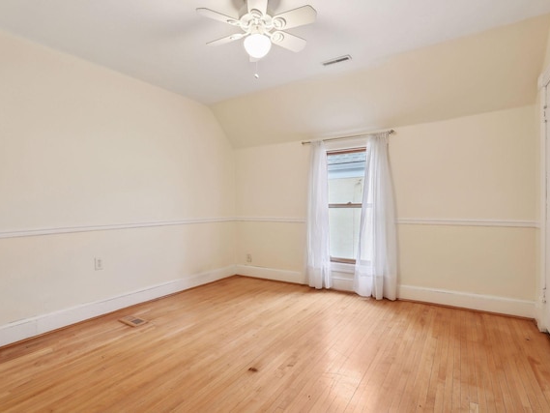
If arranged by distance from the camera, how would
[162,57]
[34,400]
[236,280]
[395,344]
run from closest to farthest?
1. [34,400]
2. [395,344]
3. [162,57]
4. [236,280]

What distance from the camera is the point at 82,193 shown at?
2.98 metres

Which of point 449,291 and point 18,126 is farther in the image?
point 449,291

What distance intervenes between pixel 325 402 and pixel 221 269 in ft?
10.1

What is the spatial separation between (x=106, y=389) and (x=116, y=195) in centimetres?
200

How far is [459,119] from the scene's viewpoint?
3194 millimetres

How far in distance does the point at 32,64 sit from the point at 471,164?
4309 millimetres

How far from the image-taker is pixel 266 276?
4582 millimetres

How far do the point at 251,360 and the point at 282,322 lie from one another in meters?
0.75

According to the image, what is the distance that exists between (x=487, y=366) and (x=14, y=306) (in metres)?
3.72

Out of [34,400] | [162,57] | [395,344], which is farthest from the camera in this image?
[162,57]

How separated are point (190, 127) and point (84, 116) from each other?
4.49 ft

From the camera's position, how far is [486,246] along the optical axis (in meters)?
3.09

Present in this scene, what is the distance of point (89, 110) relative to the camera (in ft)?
9.93

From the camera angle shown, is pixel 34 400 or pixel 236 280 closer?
pixel 34 400

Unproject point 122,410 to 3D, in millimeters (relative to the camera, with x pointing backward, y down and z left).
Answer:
(-1686, 1151, 861)

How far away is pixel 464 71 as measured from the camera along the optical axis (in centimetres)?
284

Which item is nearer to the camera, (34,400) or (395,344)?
(34,400)

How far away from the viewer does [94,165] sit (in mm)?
3074

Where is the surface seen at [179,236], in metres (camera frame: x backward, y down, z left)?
(-3.96, 0.40, 1.27)

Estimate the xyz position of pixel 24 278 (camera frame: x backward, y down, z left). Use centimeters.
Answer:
(-259, 62, 217)

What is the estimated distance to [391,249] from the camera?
3.52 meters

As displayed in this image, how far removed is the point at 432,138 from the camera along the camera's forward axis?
3354mm
